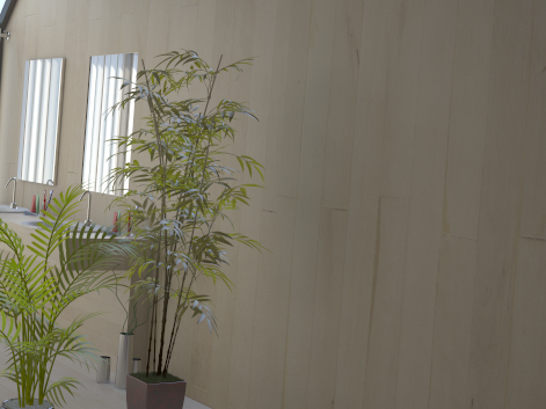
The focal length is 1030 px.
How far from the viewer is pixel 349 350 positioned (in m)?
4.40

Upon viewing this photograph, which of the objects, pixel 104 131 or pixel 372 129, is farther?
pixel 104 131

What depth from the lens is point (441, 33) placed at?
401cm

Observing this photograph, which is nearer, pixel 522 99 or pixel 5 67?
pixel 522 99

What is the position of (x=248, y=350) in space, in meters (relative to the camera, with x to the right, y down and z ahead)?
(-0.12, 0.70, 4.99)

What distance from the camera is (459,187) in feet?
12.9

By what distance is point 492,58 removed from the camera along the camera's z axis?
3.80 metres

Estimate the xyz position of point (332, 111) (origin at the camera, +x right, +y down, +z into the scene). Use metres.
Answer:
(0.26, -0.41, 4.53)

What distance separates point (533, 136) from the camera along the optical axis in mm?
3642

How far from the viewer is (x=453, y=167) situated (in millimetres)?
3943

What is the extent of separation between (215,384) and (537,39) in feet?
8.16

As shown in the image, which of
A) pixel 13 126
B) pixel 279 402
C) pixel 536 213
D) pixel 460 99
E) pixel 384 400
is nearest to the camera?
pixel 536 213

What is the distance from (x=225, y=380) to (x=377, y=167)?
1.50 m

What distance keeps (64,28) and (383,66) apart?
3.27 metres

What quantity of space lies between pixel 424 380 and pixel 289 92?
150cm

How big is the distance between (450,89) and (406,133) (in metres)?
0.28

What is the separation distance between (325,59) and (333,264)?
35.9 inches

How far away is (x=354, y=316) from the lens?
438cm

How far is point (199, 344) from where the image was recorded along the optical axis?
17.5 ft

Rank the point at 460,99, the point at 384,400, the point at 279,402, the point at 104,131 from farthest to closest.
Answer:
1. the point at 104,131
2. the point at 279,402
3. the point at 384,400
4. the point at 460,99

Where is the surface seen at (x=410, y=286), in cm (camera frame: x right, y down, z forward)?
(54, 32, 411)

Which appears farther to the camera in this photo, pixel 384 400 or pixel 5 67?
pixel 5 67

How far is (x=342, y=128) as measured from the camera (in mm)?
4474
